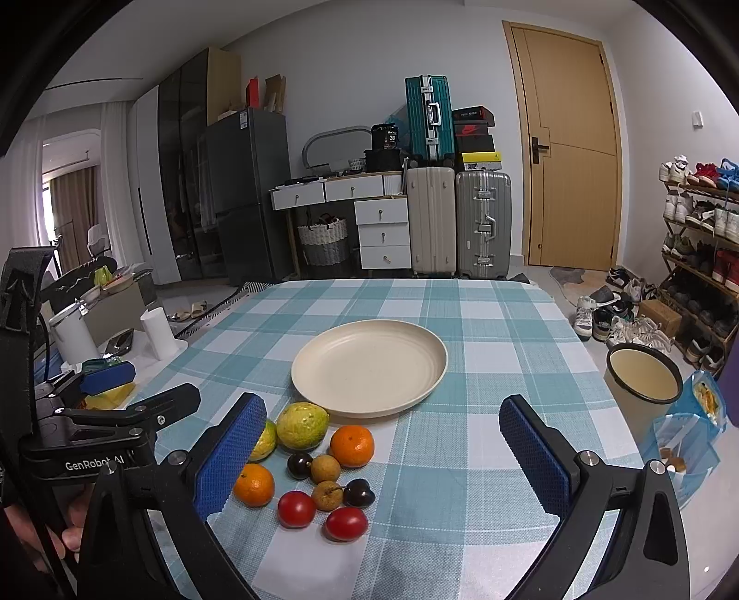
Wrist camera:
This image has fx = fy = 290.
From the surface at (524, 478) to the surface at (460, 496) it is 6.2 cm.
Between the surface at (460, 496) and the surface at (608, 363), the greater distance from the camera belongs to the surface at (608, 363).
Of the surface at (344, 354) and the surface at (228, 164), the camera is closer to the surface at (344, 354).
Relative to the camera, the surface at (524, 478) sits at a depth of 20.0 cm.
